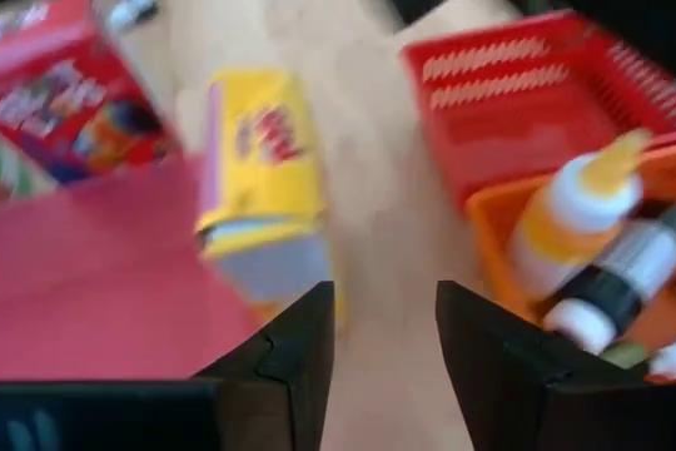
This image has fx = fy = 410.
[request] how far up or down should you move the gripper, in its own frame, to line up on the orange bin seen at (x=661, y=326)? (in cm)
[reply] down: 6.7 cm
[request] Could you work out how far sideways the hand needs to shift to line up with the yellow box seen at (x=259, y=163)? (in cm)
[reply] left: 3.8 cm
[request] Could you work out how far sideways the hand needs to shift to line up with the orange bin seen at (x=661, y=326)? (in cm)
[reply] right: 15.6 cm
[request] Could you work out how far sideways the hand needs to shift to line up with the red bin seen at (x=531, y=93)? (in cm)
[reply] right: 12.7 cm
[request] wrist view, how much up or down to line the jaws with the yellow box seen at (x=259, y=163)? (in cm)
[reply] up: 3.0 cm
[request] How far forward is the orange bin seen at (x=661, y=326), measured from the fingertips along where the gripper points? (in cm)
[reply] about 8.4 cm
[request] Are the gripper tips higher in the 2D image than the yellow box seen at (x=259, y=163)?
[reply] no
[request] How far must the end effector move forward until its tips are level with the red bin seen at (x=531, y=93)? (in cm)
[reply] about 21.9 cm
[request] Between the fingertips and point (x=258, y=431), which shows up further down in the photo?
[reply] point (x=258, y=431)
